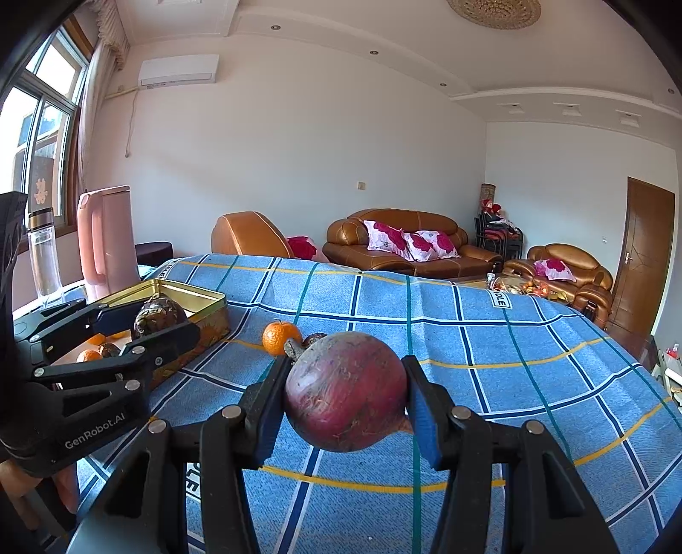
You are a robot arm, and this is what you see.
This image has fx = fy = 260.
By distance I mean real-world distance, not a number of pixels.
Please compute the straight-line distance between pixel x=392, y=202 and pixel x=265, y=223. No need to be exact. Close to 2.12 m.
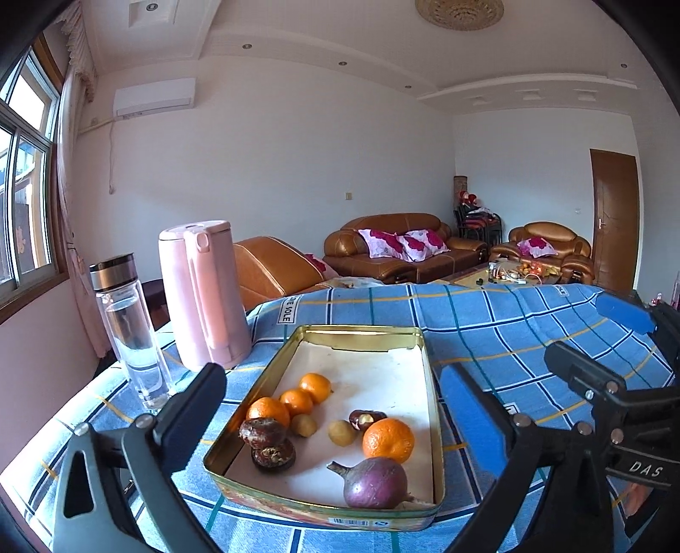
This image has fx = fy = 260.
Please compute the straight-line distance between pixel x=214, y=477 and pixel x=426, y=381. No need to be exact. Close to 0.27 m.
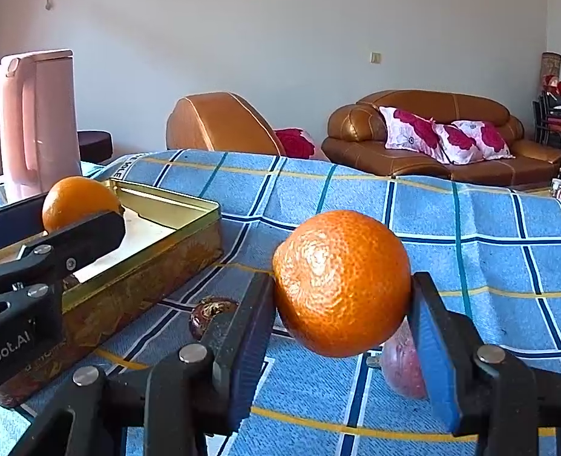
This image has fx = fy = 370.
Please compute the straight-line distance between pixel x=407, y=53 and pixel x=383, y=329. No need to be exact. Close to 3.24 m.
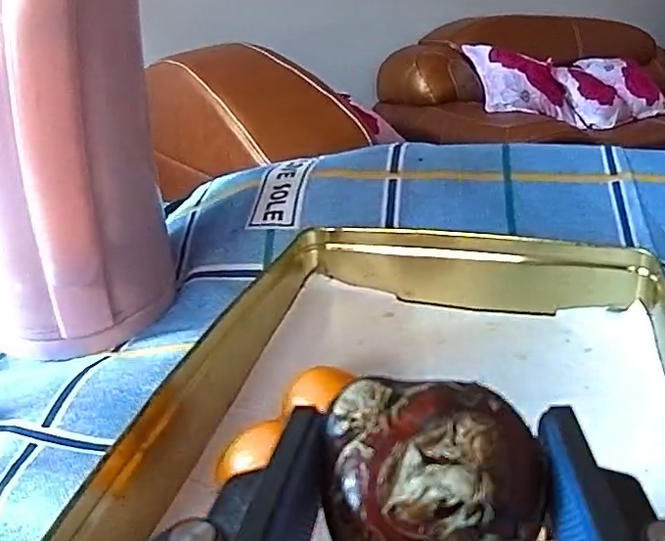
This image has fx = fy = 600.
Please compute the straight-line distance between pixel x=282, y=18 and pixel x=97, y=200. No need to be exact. Close to 2.36 m.
